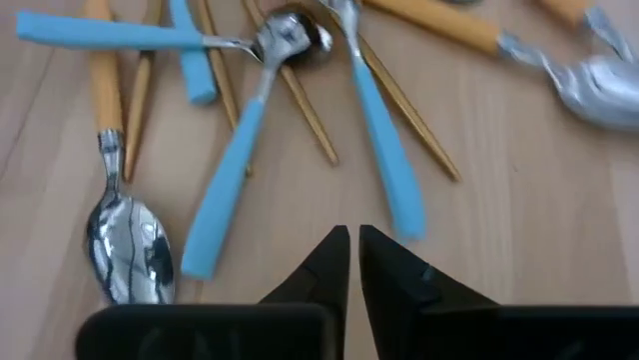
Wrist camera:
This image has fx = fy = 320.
Of the light blue-handled spoon at [292, 36] and the blue handle at [210, 226], which would the gripper's fingertips have to travel a shorter distance to reach?
the blue handle

Judging by the picture, is the orange handle at [433, 15] right of the gripper or left of it?
right

With the orange handle at [433, 15] as the fixed target, is the blue handle at [210, 226] moved down or up in the image?
up

Hey, if I nudge the gripper 23 cm forward, are the fingertips going to end up past the orange handle at [433, 15]?
yes

